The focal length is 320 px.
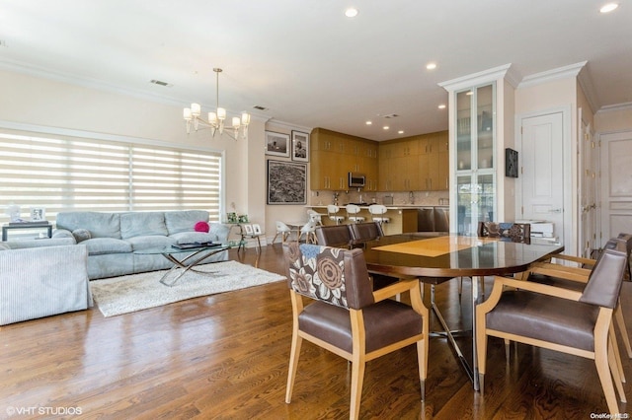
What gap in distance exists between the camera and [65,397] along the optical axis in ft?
5.49

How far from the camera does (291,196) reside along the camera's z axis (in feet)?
25.4

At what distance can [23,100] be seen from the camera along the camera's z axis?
4410 millimetres

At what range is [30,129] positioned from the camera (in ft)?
14.7

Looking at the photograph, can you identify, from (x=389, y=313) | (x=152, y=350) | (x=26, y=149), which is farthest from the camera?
(x=26, y=149)

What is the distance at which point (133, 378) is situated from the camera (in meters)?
1.87

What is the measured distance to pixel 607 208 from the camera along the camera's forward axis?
6383mm

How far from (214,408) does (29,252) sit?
7.73 ft

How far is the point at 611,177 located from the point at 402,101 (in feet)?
14.7

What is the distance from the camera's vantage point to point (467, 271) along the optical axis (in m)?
1.48

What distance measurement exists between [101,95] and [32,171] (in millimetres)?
1487

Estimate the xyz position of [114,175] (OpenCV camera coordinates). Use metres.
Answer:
(-3.29, -0.56, 5.25)

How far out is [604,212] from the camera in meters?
6.42

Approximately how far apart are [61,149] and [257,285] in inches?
144

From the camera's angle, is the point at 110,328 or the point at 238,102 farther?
the point at 238,102

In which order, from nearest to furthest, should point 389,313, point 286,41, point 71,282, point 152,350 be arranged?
point 389,313, point 152,350, point 71,282, point 286,41

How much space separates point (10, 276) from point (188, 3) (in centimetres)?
282

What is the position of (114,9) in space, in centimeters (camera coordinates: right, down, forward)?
(-192, -191, 306)

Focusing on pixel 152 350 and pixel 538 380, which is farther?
pixel 152 350

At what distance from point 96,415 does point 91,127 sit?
15.6 feet

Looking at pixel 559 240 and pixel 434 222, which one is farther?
pixel 434 222

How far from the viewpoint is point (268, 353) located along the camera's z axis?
2.19 metres

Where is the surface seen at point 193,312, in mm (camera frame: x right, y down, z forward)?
(-1152, 958, 3016)
